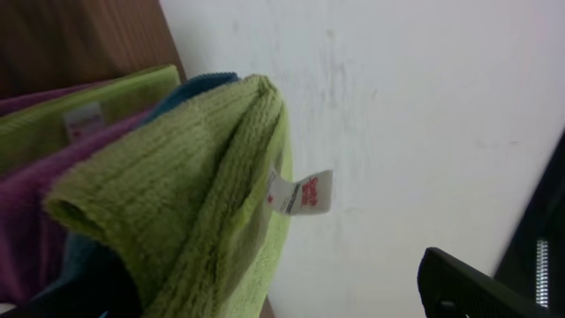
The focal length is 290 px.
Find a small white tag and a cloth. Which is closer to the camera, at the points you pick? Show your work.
Small white tag: pixel (83, 118), depth ≈ 14.2 cm
Cloth: pixel (33, 136), depth ≈ 11.9 cm
Comparison: 11.9 < 14.2
Closer to the camera: cloth
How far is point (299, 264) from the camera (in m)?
0.492
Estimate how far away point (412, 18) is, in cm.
25.1
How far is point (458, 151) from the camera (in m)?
0.311
